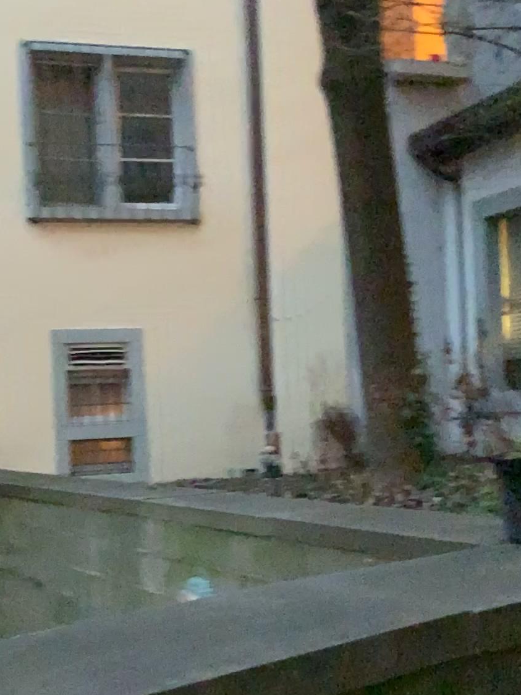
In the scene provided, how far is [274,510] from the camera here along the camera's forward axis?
350cm

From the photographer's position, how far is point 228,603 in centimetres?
184

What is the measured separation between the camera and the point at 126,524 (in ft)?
13.9

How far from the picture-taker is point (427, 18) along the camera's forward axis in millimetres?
4684

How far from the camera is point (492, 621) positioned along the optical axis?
1.84 meters

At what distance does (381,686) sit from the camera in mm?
1635

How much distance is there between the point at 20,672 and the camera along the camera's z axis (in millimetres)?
1381

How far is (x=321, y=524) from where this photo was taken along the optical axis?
320 cm
